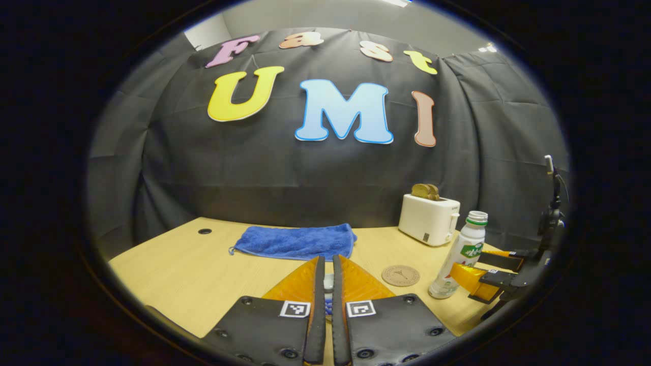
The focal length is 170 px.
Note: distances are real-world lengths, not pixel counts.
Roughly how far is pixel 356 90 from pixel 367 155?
1.189 feet

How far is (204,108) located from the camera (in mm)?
508

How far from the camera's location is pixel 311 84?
613 mm

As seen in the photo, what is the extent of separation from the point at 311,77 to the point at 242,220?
82.7 cm

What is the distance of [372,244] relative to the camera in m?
0.539

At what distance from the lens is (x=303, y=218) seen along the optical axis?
2.231ft

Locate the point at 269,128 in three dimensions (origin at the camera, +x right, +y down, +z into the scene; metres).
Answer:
(-0.246, -0.275, 0.609)

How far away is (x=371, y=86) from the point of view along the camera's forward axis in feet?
2.082

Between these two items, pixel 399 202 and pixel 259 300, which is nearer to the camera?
pixel 259 300

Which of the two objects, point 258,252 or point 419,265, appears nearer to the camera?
point 419,265

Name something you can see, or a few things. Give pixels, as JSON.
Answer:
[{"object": "counter", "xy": [173, 275]}]

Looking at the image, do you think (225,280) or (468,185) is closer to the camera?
(225,280)

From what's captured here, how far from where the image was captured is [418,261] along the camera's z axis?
39.2 centimetres

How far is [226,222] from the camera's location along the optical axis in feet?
2.078

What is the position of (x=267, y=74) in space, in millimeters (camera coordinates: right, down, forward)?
(-297, -610, 560)

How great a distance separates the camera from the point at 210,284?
8.81 inches

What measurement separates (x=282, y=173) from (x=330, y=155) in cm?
21.3

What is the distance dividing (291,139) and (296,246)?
45.9 centimetres
